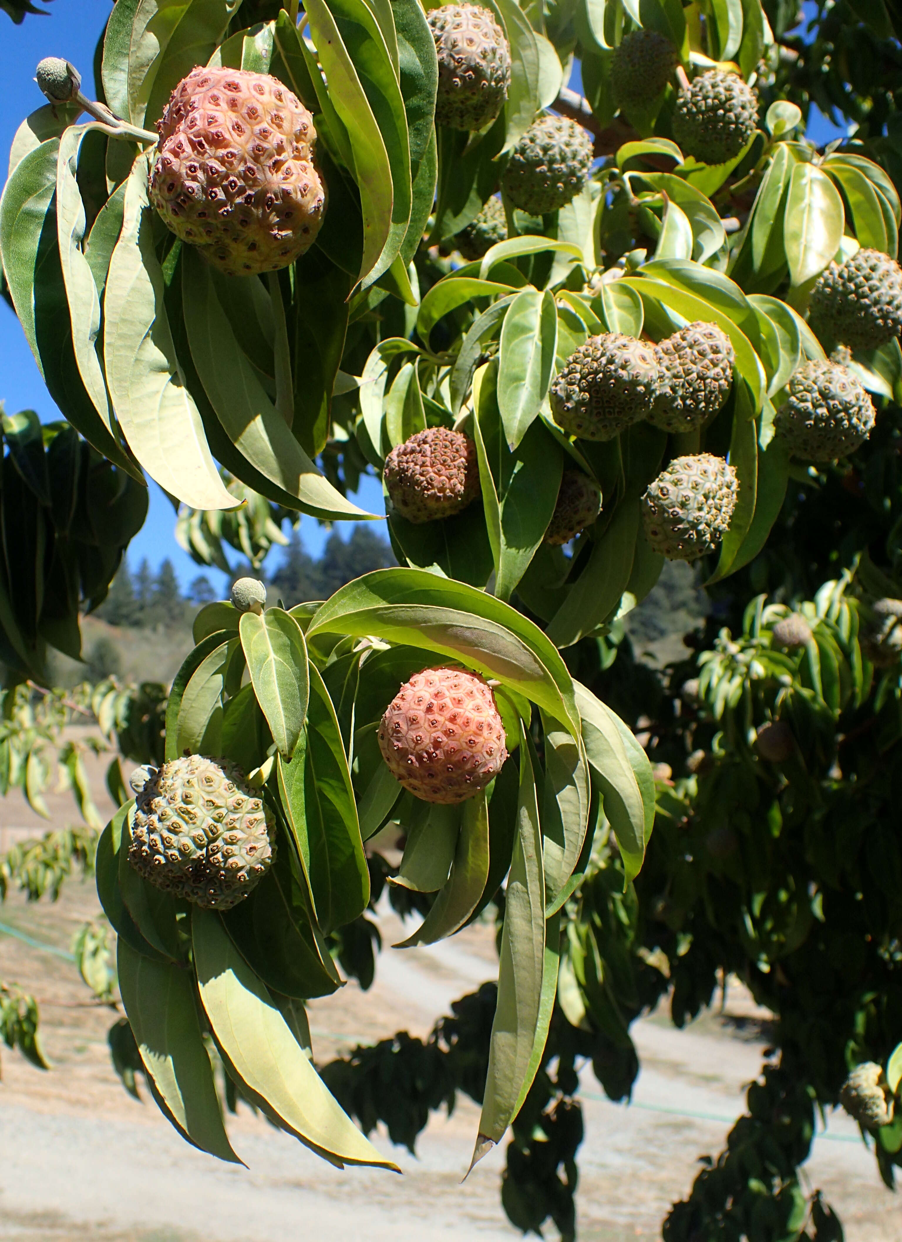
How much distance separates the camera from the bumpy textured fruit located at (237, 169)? About 28.3 cm.
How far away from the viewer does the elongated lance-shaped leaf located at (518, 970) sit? About 29.0 cm.
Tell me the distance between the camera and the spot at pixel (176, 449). About 29.2 cm.
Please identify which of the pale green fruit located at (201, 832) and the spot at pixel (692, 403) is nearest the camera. The pale green fruit located at (201, 832).
